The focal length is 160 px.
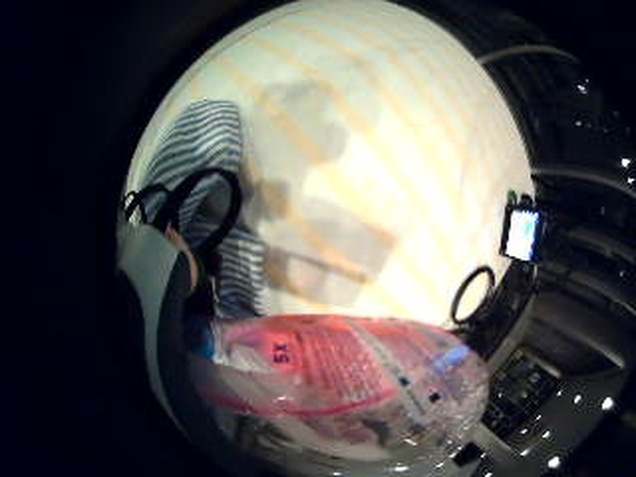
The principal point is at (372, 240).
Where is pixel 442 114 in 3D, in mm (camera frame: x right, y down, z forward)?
(115, -209, 199)

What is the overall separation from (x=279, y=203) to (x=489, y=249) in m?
0.416

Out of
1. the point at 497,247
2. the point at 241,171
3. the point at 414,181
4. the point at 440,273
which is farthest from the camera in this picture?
the point at 497,247

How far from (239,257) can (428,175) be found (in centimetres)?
26.8

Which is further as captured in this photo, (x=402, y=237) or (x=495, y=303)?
(x=495, y=303)

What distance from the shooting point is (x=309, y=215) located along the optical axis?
176 mm

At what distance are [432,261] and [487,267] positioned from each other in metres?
0.195

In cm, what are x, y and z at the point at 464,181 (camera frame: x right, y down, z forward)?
(15.8, -10.1, 24.2)

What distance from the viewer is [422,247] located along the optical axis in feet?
0.790

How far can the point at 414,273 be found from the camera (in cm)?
24.6

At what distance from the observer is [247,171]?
138 millimetres

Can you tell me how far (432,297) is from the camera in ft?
0.911

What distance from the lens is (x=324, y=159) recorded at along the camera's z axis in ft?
0.551

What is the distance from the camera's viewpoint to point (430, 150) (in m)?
0.207

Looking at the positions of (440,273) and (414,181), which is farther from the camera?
(440,273)

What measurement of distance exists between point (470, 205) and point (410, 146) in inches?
6.13

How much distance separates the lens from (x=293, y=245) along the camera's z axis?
6.96 inches

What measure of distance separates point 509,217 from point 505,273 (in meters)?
0.194

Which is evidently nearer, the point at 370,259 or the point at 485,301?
the point at 370,259

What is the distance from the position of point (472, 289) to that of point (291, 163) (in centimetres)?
42.3

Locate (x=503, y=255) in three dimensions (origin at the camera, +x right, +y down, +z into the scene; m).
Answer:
(0.342, 0.039, 0.334)

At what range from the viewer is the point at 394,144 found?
189 mm

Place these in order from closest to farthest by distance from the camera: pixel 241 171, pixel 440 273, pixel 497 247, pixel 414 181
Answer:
pixel 241 171 → pixel 414 181 → pixel 440 273 → pixel 497 247
